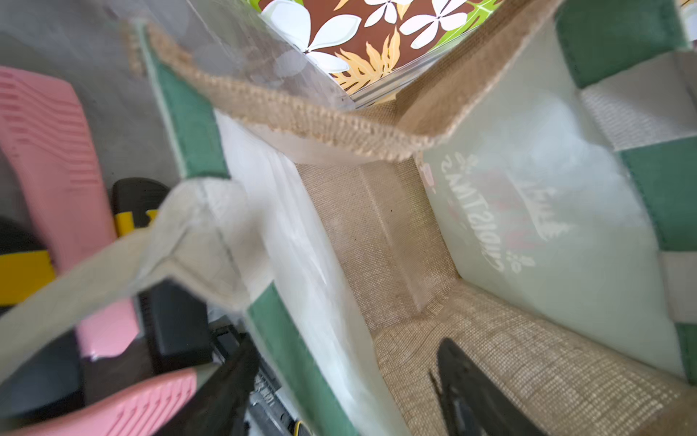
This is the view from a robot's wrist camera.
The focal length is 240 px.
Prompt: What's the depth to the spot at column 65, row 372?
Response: Approximately 0.110 m.

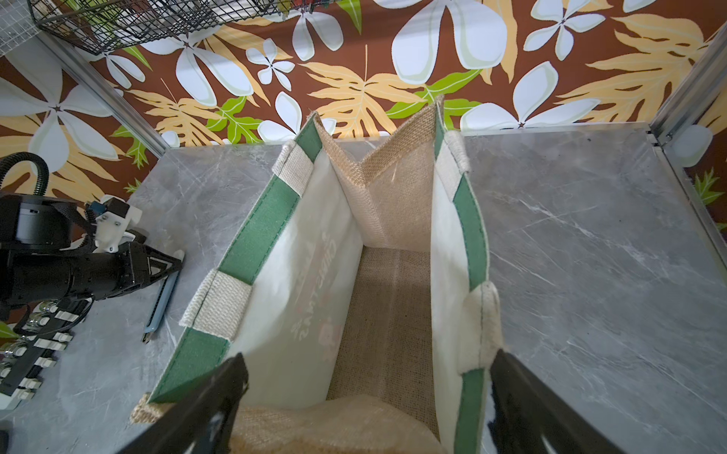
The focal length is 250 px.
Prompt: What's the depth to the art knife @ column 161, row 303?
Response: Approximately 0.457 m.

